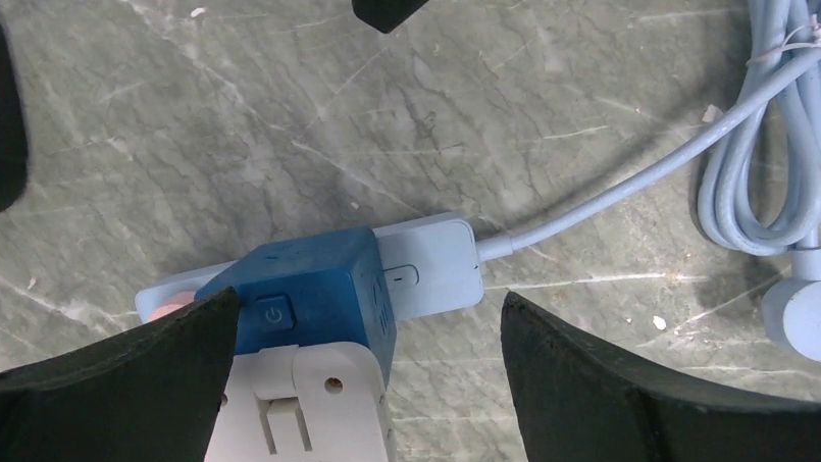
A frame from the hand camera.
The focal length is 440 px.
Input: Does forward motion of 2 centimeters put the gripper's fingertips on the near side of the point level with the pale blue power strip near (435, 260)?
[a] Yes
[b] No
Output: [a]
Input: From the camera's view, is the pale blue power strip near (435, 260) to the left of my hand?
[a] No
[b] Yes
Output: [a]
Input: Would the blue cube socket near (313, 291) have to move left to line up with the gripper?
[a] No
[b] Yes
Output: [a]
